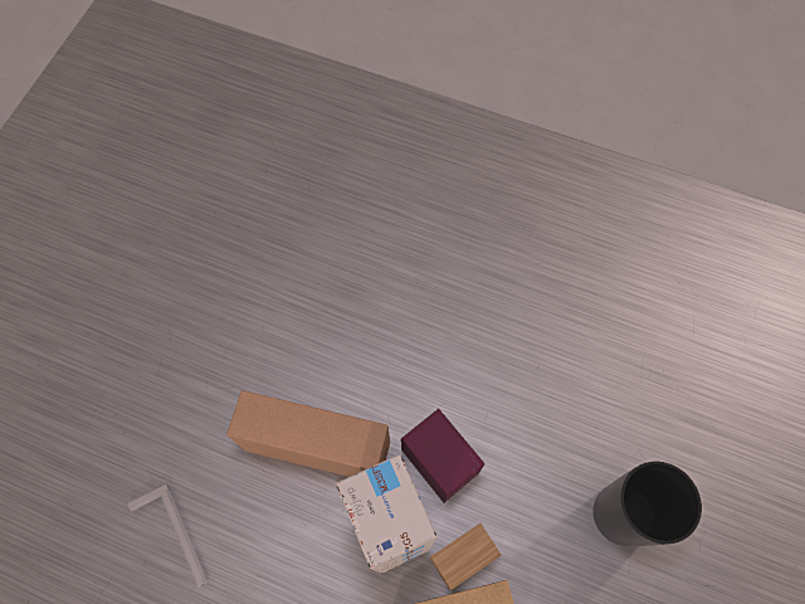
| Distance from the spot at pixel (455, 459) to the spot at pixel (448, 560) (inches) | 2.8 |
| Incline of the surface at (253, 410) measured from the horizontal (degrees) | 0 |
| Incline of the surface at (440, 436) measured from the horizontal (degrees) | 0 |
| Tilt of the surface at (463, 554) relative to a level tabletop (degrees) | 0 |
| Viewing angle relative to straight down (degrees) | 22 |
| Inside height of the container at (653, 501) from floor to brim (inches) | 3.4 |
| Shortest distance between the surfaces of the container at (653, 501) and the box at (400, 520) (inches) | 5.0 |
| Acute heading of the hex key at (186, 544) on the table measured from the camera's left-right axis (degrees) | 61 |
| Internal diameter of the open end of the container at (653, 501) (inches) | 1.9 |
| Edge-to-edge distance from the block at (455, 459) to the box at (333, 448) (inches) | 0.4 |
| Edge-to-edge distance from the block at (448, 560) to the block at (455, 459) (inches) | 1.1 |
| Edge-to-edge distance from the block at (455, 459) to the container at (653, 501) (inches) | 3.5 |
